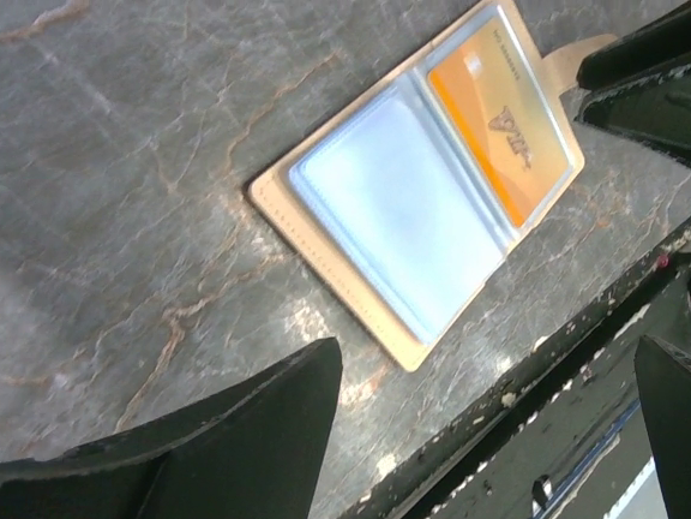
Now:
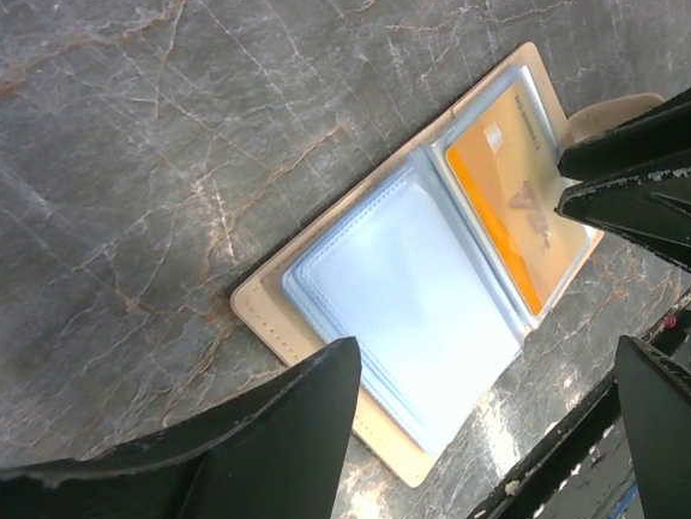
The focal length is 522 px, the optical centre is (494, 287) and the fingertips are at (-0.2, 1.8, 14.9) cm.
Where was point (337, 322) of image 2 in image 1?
[336, 214]
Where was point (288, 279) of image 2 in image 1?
[294, 174]
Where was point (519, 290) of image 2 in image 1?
[502, 205]
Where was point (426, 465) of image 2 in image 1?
[422, 353]
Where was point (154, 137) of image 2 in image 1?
[184, 54]
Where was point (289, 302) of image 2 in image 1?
[295, 193]
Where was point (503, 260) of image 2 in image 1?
[485, 176]
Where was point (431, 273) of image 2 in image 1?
[418, 181]
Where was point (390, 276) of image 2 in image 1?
[381, 181]
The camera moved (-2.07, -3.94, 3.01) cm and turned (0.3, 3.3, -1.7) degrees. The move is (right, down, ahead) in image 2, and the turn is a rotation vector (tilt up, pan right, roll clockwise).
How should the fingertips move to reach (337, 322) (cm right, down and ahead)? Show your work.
Match in image 1: (336, 214)
Lens distortion: small
With the camera's turn undone = (336, 214) rotated by (-0.3, -3.3, 1.7) degrees = (305, 210)
Parallax in y = 210 - 322 = -112 px
Pixels from centre = 210 - 287 = -77 px
Depth = (focal length × move down - pixels from centre × move ahead) / parallax = (522 × (-3.94) - (-77) × 3.01) / (-112) = (-2056.68 - (-231.77)) / (-112) = -1824.91 / (-112) = 16.3 cm
Right of the camera = (x - centre x) × depth / focal length = (337 - 494) × 16.3 / 522 = -4.9 cm
Down from the camera = (y - centre y) × depth / focal length = (322 - 287) × 16.3 / 522 = 1.1 cm
From the fingertips = (right, down, depth) - fingertips = (-4.9, 1.1, 16.3) - (-0.2, 1.8, 14.9) = (-4.7, -0.7, 1.4) cm
Would closing now pinch that exact spot? maybe
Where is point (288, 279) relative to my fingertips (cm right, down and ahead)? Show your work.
Match in image 1: (294, 174)
Lens distortion: small
With the camera's turn undone = (294, 174) rotated by (-0.3, -3.3, 1.7) degrees = (262, 168)
Parallax in y = 168 - 279 = -111 px
Pixels from centre = 168 - 287 = -119 px
Depth = (focal length × move down - pixels from centre × move ahead) / parallax = (522 × (-3.94) - (-119) × 3.01) / (-111) = (-2056.68 - (-358.19)) / (-111) = -1698.49 / (-111) = 15.3 cm
Right of the camera = (x - centre x) × depth / focal length = (288 - 494) × 15.3 / 522 = -6.0 cm
Down from the camera = (y - centre y) × depth / focal length = (279 - 287) × 15.3 / 522 = -0.2 cm
From the fingertips = (right, down, depth) - fingertips = (-6.0, -0.2, 15.3) - (-0.2, 1.8, 14.9) = (-5.8, -2.0, 0.4) cm
Would closing now pinch that exact spot? no
